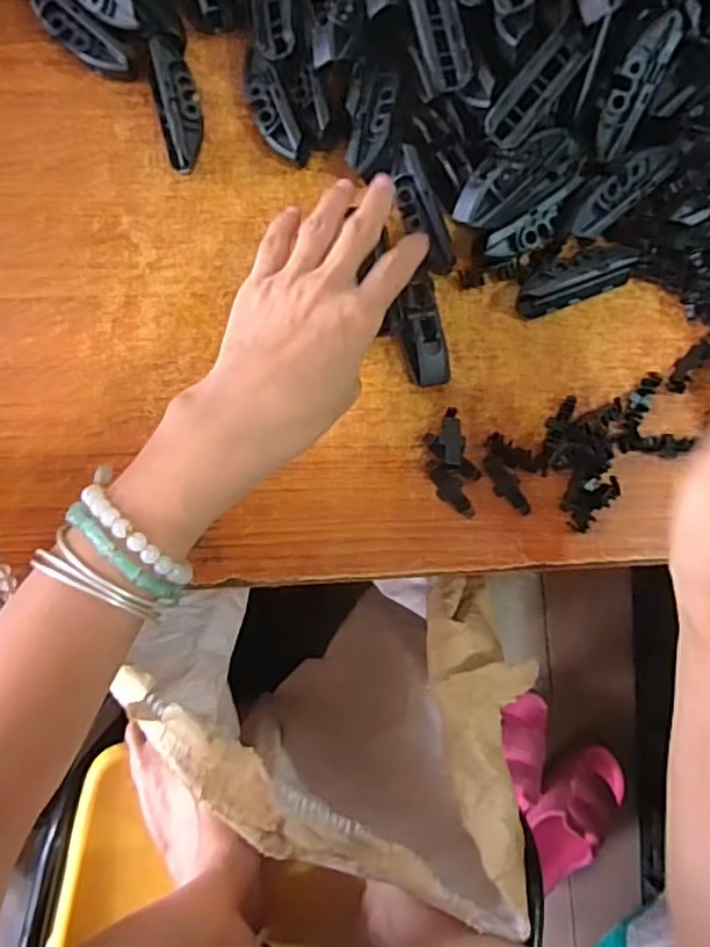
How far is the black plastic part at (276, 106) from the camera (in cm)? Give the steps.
Edge pixels: (249, 48), (298, 166)
True size ≈ 7.0 cm
Apparent size = √((298 - 249)² + (166 - 48)²) = 128 px
Focal length ≈ 680 px
Distance from the camera = focal length · true size / apparent size = 680 · 7.0 / 128 = 37.2 cm
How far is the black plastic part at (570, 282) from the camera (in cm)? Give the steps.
Edge pixels: (516, 303), (639, 254)
True size ≈ 7.2 cm
Apparent size = √((639 - 516)² + (303 - 254)²) = 132 px
Distance from the camera = focal length · true size / apparent size = 680 · 7.2 / 132 = 37.1 cm
